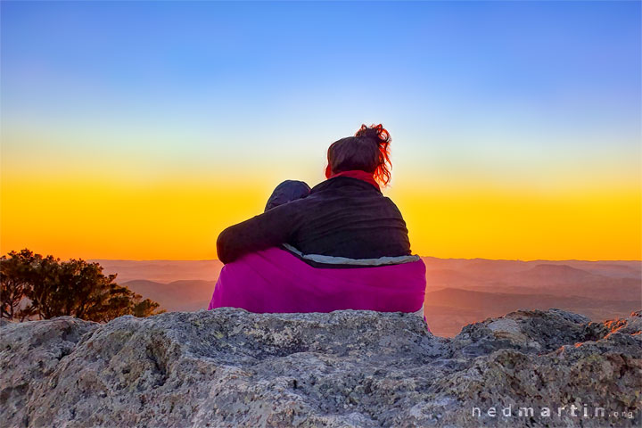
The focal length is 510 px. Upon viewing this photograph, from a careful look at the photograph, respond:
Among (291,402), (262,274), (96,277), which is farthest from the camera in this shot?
(96,277)

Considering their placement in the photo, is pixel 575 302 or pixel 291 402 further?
pixel 575 302

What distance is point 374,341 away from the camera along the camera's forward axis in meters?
2.38

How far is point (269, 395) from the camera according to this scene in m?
1.77

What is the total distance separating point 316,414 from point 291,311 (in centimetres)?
180

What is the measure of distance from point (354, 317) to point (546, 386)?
0.97 meters

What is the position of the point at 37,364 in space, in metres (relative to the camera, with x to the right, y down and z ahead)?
(-1.44, 0.76, 2.60)

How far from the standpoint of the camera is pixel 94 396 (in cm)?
216

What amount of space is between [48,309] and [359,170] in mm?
12991

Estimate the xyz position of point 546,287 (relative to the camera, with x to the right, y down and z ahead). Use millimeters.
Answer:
(27320, 8926, 62062)

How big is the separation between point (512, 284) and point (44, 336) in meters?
71.0

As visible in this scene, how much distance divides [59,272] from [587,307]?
35953 millimetres

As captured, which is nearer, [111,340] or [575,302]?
[111,340]

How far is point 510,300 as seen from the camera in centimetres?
4938

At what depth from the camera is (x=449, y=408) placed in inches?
65.4

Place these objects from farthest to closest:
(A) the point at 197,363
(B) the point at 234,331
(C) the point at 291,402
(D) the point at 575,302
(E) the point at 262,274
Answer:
(D) the point at 575,302 → (E) the point at 262,274 → (B) the point at 234,331 → (A) the point at 197,363 → (C) the point at 291,402

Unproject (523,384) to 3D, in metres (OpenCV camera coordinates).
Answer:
(0.70, 0.59, 1.76)

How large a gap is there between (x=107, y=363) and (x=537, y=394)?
5.82 ft

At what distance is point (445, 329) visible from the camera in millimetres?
32188

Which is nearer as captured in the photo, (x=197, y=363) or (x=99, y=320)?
(x=197, y=363)

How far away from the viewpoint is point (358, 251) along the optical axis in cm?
361

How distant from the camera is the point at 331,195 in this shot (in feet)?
12.4

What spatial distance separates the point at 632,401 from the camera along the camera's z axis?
5.60 ft
